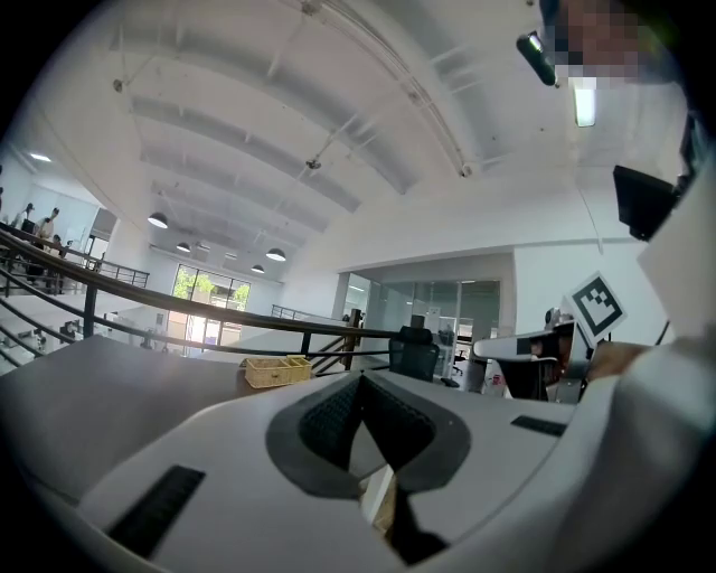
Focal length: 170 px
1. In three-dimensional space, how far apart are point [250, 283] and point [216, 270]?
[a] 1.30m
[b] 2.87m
[a]
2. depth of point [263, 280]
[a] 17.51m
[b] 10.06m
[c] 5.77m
[c]
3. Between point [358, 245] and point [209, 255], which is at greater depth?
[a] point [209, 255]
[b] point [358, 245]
[a]
